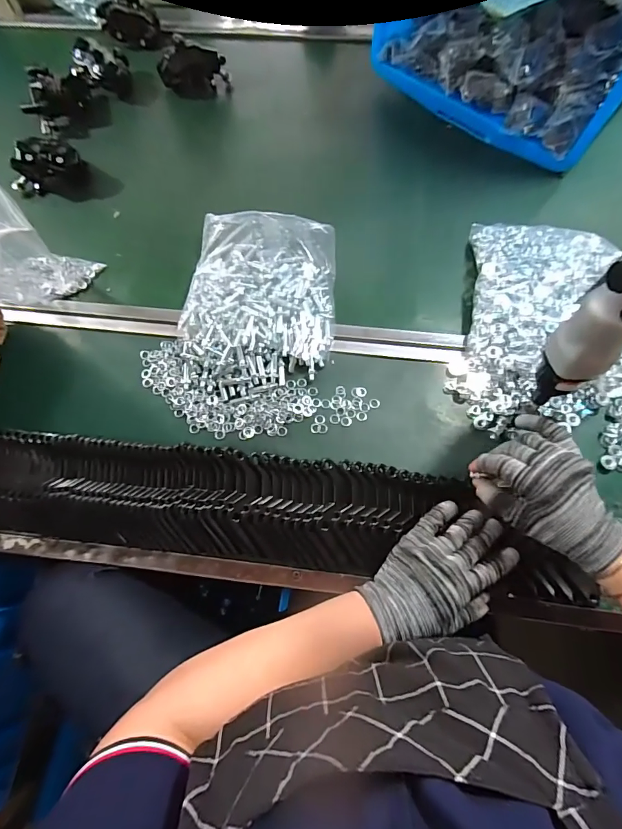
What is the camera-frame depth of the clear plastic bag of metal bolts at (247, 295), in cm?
51.9
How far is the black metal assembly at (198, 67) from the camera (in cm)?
67.9
